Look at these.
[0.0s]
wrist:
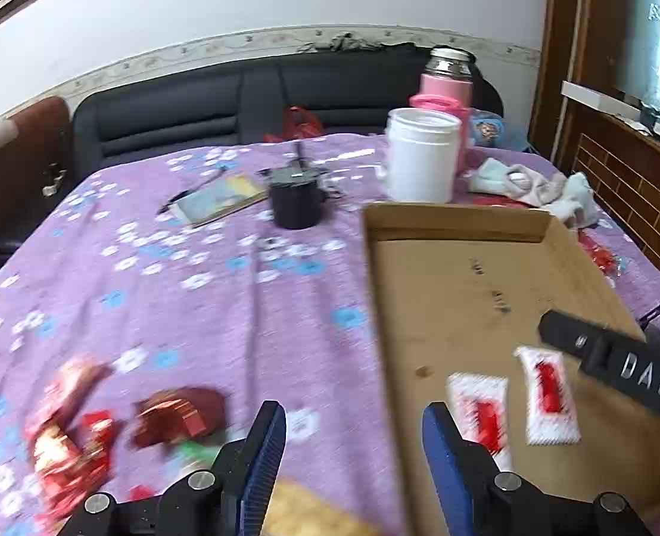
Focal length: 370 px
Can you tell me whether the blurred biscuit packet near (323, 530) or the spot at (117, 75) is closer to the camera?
blurred biscuit packet near (323, 530)
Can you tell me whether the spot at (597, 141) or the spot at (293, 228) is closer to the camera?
spot at (293, 228)
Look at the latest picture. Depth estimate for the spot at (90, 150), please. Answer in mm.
1277
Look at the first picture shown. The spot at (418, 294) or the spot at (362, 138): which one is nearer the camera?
spot at (418, 294)
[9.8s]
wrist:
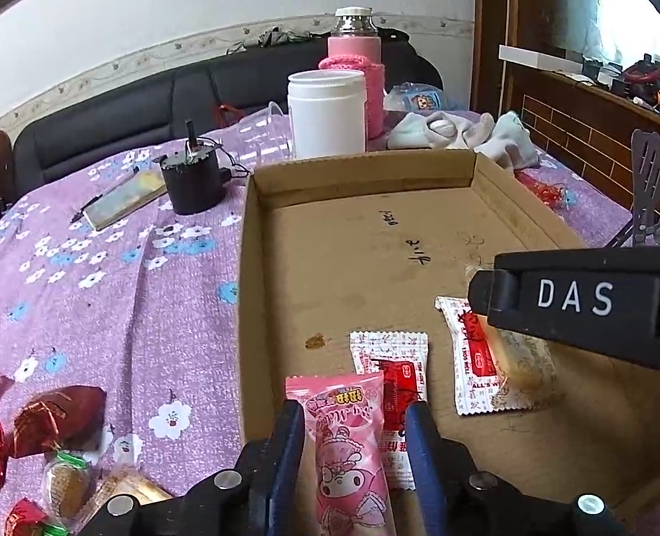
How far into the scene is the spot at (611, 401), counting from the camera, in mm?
145
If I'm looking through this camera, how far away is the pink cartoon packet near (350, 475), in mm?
113
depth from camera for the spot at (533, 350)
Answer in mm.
156
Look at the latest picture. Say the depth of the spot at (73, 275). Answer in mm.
279
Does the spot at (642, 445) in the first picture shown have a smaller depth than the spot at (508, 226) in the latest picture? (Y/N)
Y.
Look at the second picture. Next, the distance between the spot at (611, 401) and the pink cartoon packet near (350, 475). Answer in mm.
149
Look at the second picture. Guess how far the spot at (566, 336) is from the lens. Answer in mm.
59
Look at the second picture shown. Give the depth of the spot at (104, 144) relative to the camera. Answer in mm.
1198
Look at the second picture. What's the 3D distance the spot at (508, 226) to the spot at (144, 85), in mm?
1450
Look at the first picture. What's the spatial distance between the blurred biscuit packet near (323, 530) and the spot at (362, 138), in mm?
571
